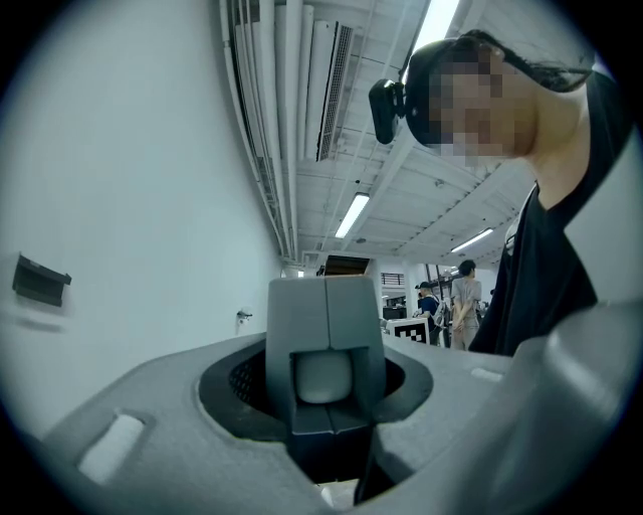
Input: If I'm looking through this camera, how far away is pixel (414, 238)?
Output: Close to 330.3 centimetres.
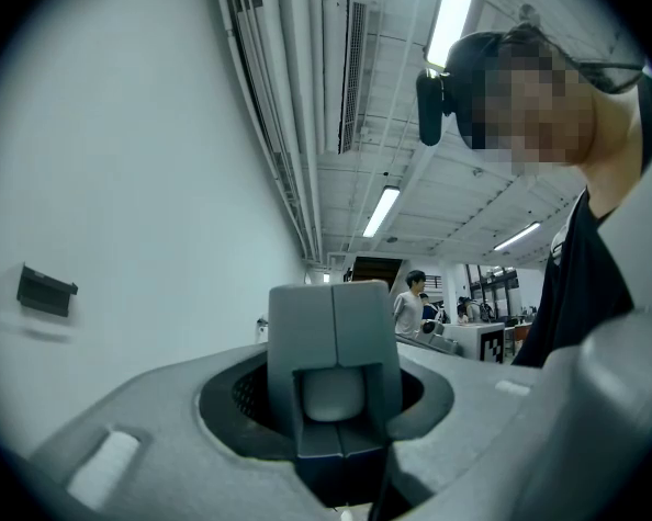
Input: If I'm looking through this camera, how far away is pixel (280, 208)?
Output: Close to 217.7 centimetres.
